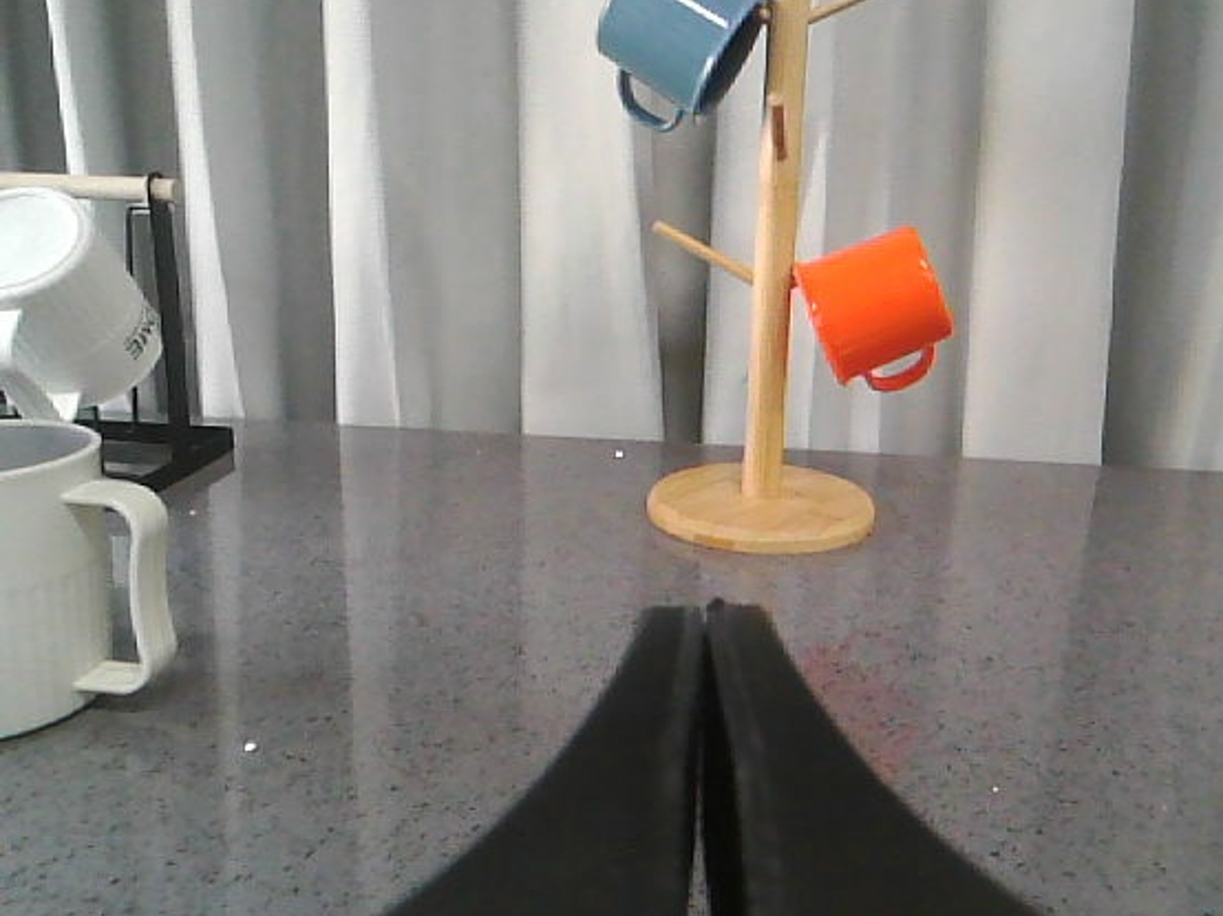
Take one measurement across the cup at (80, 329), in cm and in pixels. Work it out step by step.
True span ≈ 10.9 cm
Edges: (80, 206), (80, 405)
Span in the image = 405 − 206 = 199 px
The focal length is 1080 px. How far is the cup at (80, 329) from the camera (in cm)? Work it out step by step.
Depth = focal length × true span / span in the image = 1080 × 10.9 / 199 = 59.2 cm
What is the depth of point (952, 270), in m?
0.75
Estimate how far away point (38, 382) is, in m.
0.58
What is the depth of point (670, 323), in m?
0.79
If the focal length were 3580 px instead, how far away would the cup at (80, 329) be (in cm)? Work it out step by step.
Depth = focal length × true span / span in the image = 3580 × 10.9 / 199 = 196.1 cm
